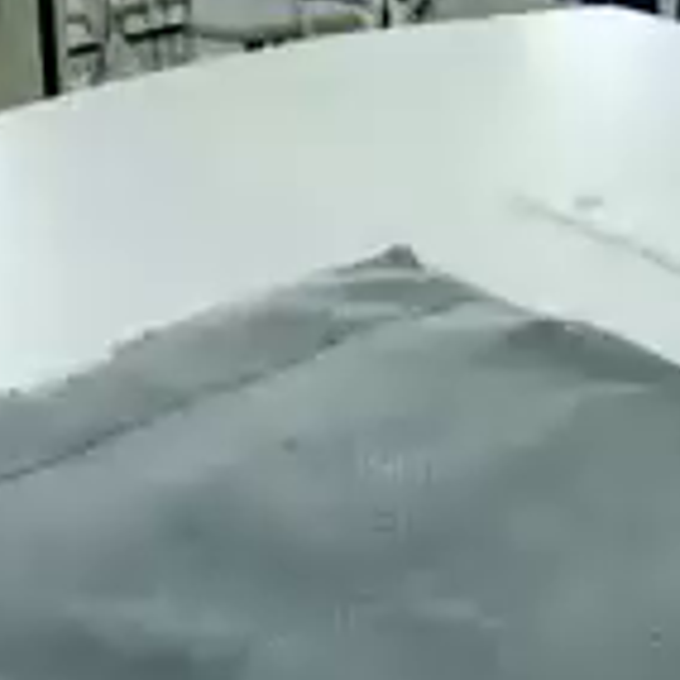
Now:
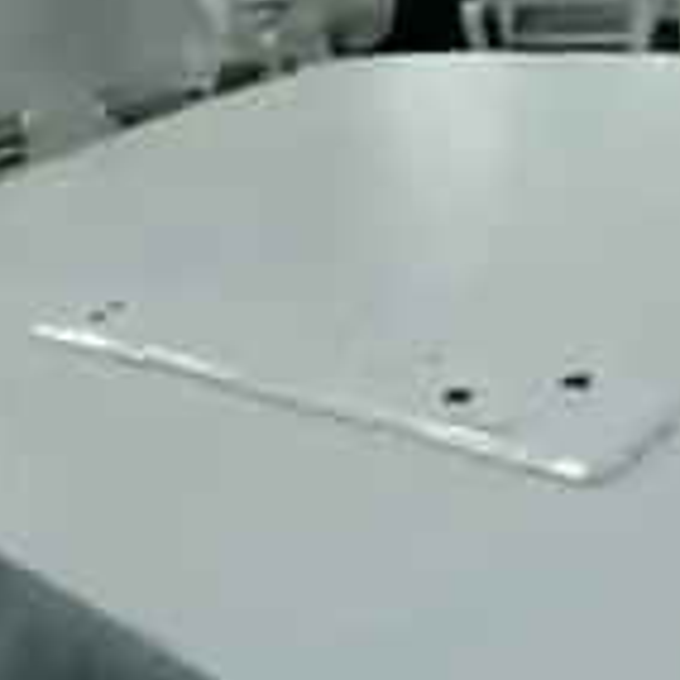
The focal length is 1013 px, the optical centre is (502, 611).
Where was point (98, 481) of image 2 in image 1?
out of view
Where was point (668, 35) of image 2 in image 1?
out of view
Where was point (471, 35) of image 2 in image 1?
out of view
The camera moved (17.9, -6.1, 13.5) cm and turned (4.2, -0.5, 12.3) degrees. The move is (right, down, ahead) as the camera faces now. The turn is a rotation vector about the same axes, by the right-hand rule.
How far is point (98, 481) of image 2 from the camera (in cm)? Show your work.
Same point in image 1: out of view, so can't triangulate
Depth ≈ 27.9 cm
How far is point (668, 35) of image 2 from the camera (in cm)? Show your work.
Same point in image 1: out of view, so can't triangulate
Depth ≈ 239.4 cm
